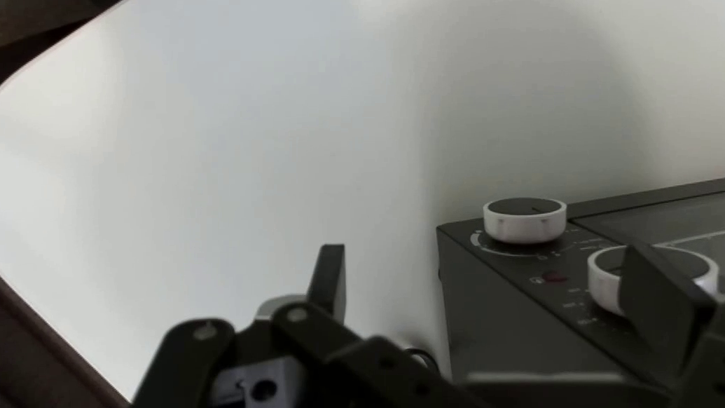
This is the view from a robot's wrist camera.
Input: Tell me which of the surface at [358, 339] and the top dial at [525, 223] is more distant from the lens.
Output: The top dial at [525, 223]
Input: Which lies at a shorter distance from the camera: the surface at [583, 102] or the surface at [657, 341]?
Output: The surface at [657, 341]
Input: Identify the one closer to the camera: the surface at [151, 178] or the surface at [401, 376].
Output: The surface at [401, 376]
